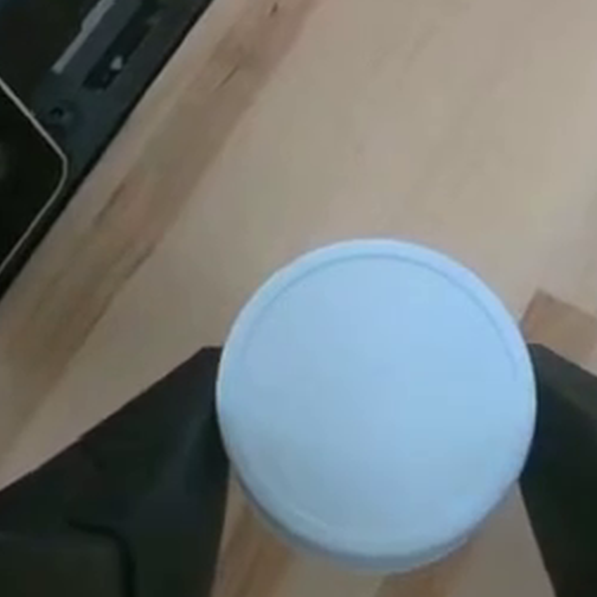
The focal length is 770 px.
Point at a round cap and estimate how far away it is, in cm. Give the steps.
Position in the image: (377, 406)
Edges: (261, 288), (487, 514)
Span in pixels = √((487 − 261)² + (514 − 288)²) = 320 px
Physical span ≈ 3.5 cm
Depth = focal length × physical span ÷ span in pixels = 770 × 3.5 ÷ 320 = 8.4 cm
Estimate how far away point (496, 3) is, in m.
0.18
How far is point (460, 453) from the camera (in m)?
0.08
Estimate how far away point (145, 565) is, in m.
0.07
